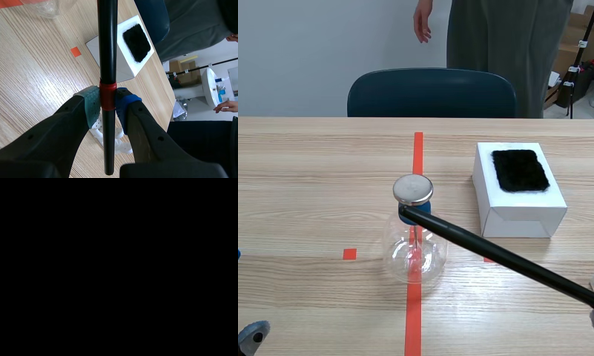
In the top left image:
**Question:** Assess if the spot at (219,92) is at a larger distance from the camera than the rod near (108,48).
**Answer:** yes

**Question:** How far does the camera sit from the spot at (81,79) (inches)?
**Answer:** ~12 in

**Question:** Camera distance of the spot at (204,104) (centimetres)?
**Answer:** ~230 cm

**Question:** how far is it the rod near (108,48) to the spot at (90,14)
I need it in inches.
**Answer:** ~12 in

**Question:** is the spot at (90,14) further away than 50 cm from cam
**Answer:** no

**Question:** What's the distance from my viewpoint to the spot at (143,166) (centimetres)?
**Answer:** ~4 cm

